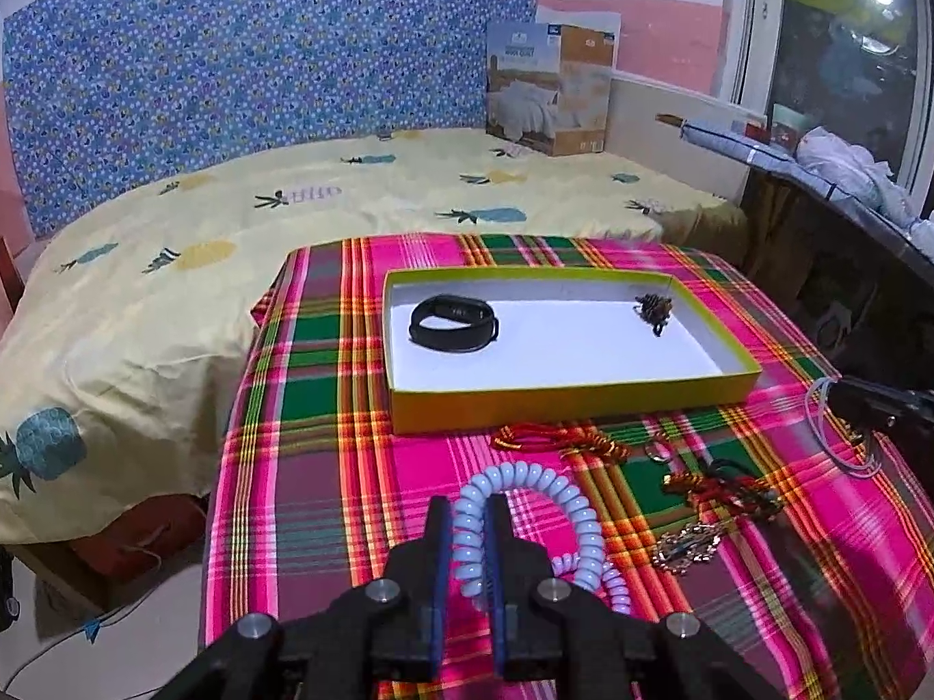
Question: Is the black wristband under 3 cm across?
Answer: No.

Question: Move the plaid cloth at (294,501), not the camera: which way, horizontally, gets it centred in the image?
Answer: Right.

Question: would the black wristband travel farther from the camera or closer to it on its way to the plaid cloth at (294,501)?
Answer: Closer.

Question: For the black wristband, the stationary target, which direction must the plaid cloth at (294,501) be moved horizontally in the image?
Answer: Right.

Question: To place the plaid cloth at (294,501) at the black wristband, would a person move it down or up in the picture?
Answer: Up.

